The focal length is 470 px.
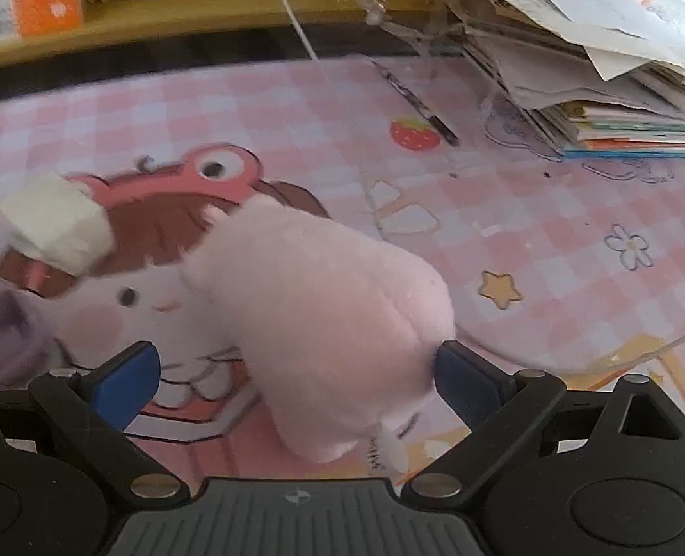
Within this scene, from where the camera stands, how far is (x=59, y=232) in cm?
19.7

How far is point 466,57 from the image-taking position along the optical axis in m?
0.435

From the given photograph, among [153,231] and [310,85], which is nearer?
[153,231]

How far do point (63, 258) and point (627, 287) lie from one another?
1.064 ft

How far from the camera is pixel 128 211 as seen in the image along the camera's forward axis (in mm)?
251

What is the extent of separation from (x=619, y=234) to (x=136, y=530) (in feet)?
1.127

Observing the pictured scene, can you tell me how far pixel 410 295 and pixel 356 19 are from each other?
1.154 feet

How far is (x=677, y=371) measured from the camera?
0.770 ft

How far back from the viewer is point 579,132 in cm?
32.2

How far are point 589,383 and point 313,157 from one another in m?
0.215

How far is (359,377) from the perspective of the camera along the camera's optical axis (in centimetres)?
12.1

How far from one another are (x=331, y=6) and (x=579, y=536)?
1.448 ft

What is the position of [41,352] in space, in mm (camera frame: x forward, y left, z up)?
(160, 116, -32)

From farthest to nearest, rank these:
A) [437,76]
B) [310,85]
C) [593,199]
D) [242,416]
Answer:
[437,76] > [310,85] > [593,199] > [242,416]

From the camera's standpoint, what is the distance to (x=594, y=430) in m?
0.071

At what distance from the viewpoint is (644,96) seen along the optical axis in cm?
31.5

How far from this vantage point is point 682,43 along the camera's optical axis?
29.3 cm

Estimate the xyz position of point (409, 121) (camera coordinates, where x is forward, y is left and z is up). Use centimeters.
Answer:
(34.5, -5.2, 11.7)

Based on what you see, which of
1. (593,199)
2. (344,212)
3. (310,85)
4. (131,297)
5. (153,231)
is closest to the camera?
(131,297)

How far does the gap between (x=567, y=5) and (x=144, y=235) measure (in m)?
0.287

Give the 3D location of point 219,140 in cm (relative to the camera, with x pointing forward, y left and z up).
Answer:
(30.0, 8.1, 9.1)

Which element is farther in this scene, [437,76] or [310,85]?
[437,76]

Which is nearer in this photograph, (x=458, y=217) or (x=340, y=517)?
(x=340, y=517)
